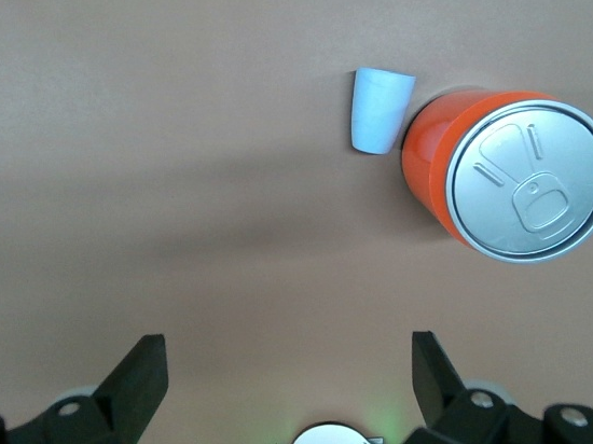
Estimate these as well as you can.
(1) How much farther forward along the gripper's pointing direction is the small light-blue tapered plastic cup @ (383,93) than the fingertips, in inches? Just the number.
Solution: 15.0
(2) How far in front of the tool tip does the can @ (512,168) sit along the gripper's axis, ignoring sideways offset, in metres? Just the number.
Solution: 0.254
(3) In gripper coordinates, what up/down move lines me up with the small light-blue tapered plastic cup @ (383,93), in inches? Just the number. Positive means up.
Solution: 5.3
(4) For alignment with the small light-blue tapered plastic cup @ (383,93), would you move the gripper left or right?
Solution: right
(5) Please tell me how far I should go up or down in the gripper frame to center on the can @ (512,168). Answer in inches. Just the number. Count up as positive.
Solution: 1.9
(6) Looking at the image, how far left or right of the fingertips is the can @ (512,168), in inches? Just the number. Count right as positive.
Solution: 8.2
